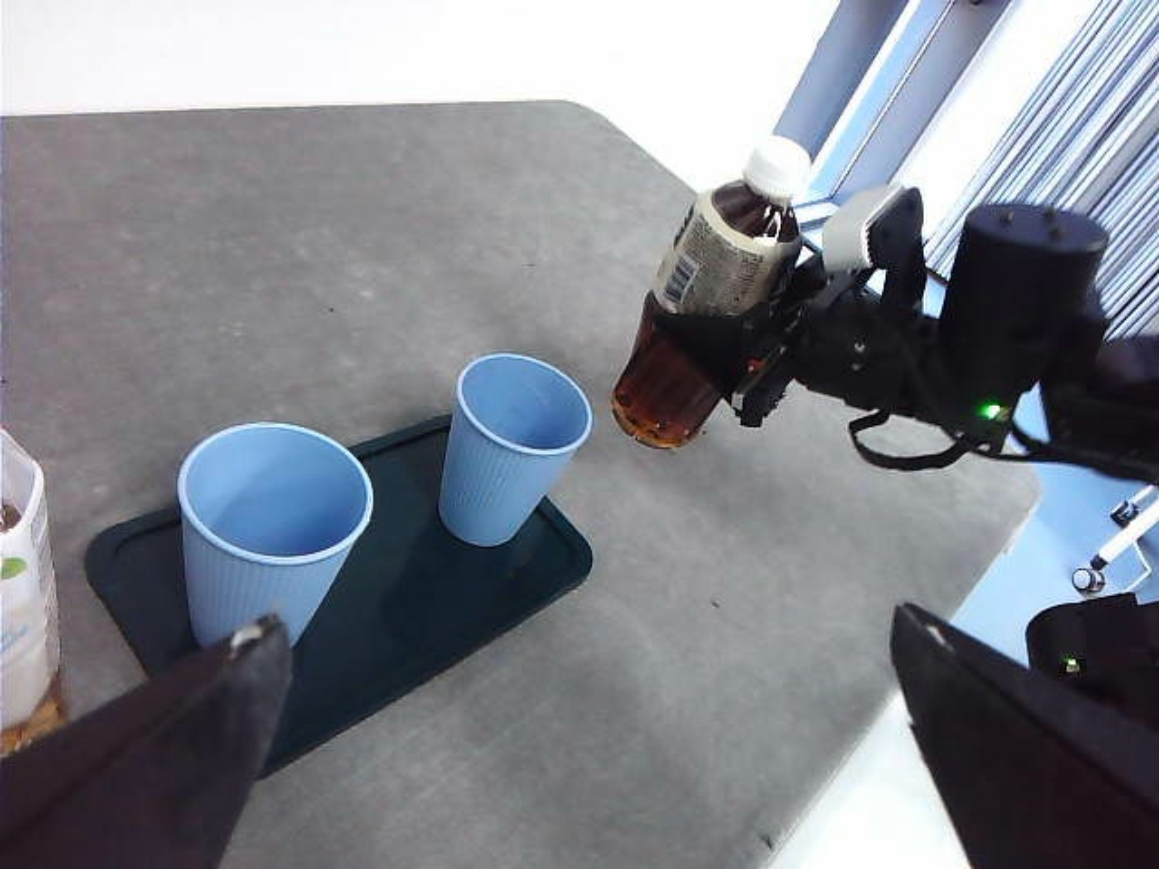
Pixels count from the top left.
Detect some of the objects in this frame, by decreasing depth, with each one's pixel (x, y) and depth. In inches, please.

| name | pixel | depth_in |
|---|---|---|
| blue plastic cup | [518, 420] | 21.1 |
| black tray | [411, 600] | 19.3 |
| blue plastic cup | [272, 515] | 16.8 |
| white plastic container | [31, 706] | 12.5 |

